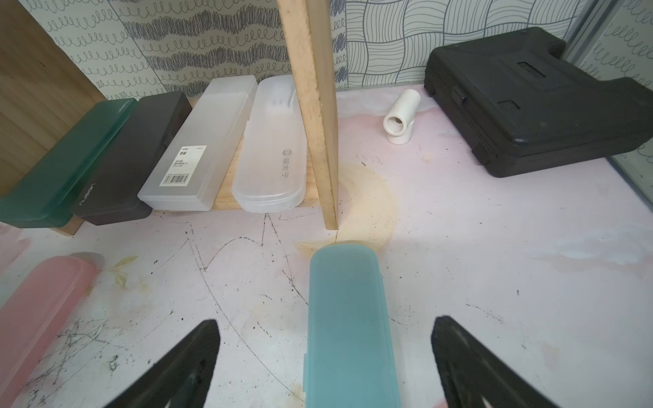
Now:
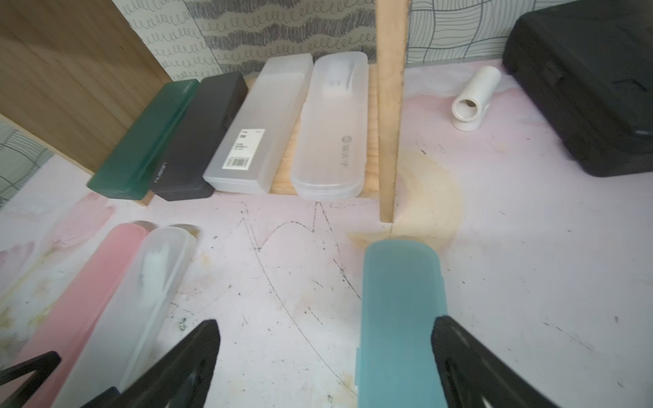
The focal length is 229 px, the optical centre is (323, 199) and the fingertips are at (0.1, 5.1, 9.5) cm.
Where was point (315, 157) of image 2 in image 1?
[256, 171]
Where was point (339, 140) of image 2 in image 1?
[280, 154]
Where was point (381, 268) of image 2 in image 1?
[326, 273]
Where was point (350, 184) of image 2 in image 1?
[290, 193]
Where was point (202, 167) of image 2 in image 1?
[137, 186]
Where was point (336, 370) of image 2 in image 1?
[285, 381]
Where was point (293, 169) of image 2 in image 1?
[235, 183]
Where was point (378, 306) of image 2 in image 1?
[324, 309]
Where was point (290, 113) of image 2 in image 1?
[233, 130]
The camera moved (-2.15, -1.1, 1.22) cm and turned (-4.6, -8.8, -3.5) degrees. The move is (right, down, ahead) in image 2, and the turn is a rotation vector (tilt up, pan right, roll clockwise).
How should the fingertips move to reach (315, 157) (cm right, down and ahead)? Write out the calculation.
Match in image 1: (256, 171)
Lens distortion: small
Corrected for the turn = (256, 171) rotated by (4.6, 8.8, 3.5) degrees = (295, 150)
Disparity in x = 295 - 315 = -20 px
Pixels from centre = 295 - 323 = -28 px
Depth = (focal length * move right - pixels from centre * move ahead) / disparity = (229 * (-2.15) - (-28) * 1.22) / (-20) = (-492.35 - (-34.16)) / (-20) = -458.19 / (-20) = 22.9 cm
Right of the camera: about -0.8 cm
Down from the camera: about -3.9 cm
From the fingertips = (right, down, depth) - fingertips = (-0.8, -3.9, 22.9) - (0.1, 5.1, 9.5) = (-0.9, -9.0, 13.4) cm
Between the fingers? no
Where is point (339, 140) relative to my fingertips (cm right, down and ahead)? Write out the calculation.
Match in image 1: (280, 154)
Lens distortion: small
Corrected for the turn = (280, 154) rotated by (4.6, 8.8, 3.5) degrees = (319, 134)
Disparity in x = 319 - 339 = -20 px
Pixels from centre = 319 - 323 = -4 px
Depth = (focal length * move right - pixels from centre * move ahead) / disparity = (229 * (-2.15) - (-4) * 1.22) / (-20) = (-492.35 - (-4.88)) / (-20) = -487.47 / (-20) = 24.4 cm
Right of the camera: about 1.7 cm
Down from the camera: about -5.8 cm
From the fingertips = (right, down, depth) - fingertips = (1.7, -5.8, 24.4) - (0.1, 5.1, 9.5) = (1.6, -10.9, 14.9) cm
Between the fingers? no
